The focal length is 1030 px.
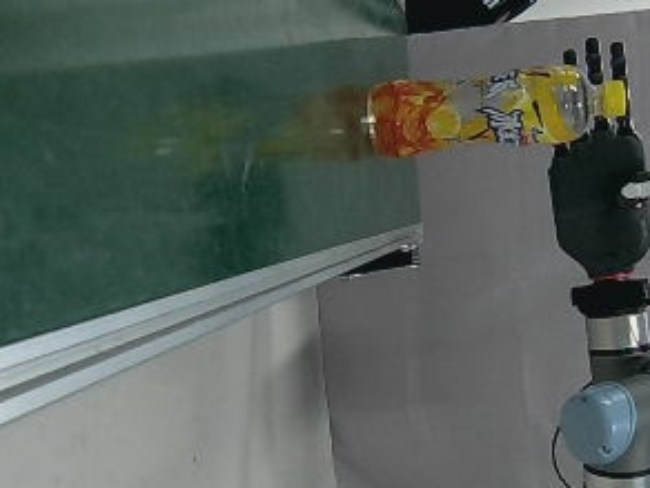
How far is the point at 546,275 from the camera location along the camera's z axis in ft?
4.801

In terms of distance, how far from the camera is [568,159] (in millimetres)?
1121

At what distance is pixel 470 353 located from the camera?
4.910ft

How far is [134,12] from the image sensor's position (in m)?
0.355

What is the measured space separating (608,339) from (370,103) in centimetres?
39.4

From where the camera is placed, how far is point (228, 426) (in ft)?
3.531

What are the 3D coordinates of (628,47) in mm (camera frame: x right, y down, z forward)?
(424, -274, 1418)

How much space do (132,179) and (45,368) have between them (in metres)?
0.084

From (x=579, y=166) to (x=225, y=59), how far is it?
2.379ft

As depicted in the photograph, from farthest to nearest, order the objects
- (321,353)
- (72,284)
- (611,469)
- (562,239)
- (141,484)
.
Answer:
(321,353)
(562,239)
(611,469)
(141,484)
(72,284)

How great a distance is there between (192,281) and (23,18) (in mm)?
136

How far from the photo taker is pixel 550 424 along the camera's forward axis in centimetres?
147.9

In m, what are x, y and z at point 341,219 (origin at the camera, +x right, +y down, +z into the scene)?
(0.012, -0.017, 0.723)

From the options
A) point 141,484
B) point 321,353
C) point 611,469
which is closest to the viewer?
point 141,484

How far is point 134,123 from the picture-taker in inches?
13.60

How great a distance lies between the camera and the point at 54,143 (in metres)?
0.285

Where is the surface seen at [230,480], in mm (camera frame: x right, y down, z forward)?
(-98, 245, 1068)

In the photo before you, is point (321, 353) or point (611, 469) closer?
point (611, 469)

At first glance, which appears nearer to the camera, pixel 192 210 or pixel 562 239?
pixel 192 210

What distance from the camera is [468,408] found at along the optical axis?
150.6 centimetres

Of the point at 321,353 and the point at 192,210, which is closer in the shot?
the point at 192,210

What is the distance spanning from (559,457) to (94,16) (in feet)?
4.245

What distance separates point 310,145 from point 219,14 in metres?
0.180
